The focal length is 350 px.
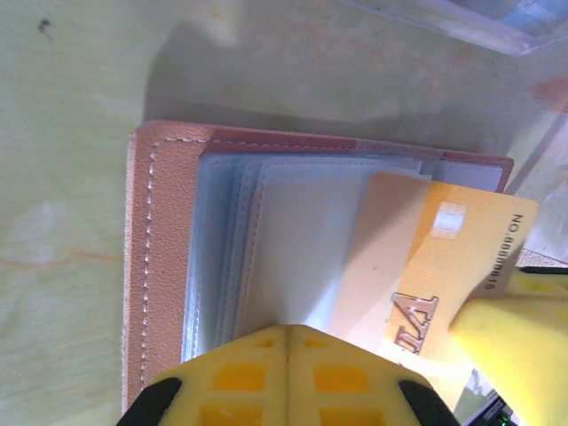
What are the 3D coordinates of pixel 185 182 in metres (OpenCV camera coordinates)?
(-0.019, -0.006, 0.065)

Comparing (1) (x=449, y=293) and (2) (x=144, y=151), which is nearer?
(2) (x=144, y=151)

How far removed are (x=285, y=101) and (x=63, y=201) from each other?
5.0cm

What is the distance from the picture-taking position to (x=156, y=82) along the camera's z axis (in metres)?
0.06

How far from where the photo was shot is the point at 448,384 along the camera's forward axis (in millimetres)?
123

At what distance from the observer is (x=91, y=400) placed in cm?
7.9

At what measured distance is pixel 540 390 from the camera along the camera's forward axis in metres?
0.09

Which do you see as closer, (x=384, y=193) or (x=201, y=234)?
(x=201, y=234)

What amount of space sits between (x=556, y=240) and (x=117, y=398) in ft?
1.13

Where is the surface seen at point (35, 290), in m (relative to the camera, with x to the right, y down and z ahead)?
(-0.045, 0.014, 0.063)

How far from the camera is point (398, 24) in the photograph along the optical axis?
92 millimetres

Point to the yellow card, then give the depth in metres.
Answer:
(426, 257), 0.109 metres

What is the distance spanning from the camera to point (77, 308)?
69 mm

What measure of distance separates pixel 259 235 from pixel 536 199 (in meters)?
0.22

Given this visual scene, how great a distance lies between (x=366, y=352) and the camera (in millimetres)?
74

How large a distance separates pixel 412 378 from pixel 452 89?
0.10m

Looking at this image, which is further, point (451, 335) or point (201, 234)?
point (451, 335)

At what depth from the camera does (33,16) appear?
0.163 ft
